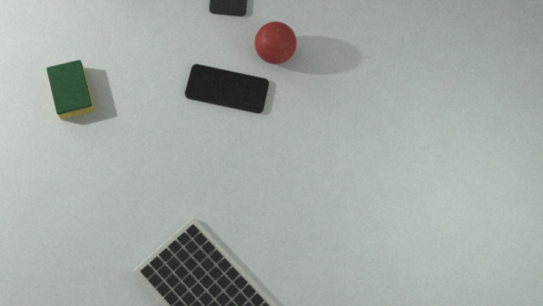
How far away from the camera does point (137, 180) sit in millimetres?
1001

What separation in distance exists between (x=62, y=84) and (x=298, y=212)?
0.461m

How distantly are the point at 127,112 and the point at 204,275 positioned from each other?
1.047 feet

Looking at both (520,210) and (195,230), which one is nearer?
(195,230)

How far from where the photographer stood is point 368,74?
1.108 metres

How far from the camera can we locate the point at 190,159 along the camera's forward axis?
3.353ft

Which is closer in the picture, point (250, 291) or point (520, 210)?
point (250, 291)

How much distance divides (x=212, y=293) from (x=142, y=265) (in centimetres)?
12.1

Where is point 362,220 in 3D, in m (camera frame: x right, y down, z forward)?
(0.155, 0.114, 1.010)

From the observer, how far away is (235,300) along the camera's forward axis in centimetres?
93.0

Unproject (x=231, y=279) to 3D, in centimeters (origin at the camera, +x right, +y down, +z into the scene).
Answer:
(-6.4, 20.2, 94.3)

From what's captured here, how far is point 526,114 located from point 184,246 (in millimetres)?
673

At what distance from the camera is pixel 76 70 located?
3.380 ft

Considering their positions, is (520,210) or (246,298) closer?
(246,298)

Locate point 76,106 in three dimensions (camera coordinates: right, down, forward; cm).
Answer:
(-33.1, -7.8, 100.7)

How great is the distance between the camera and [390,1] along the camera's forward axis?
3.834ft

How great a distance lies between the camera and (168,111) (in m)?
1.049

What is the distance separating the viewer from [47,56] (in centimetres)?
106.7

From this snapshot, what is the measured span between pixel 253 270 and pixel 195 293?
3.97 inches

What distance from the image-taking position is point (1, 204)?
0.969 m

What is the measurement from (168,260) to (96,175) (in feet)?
0.638
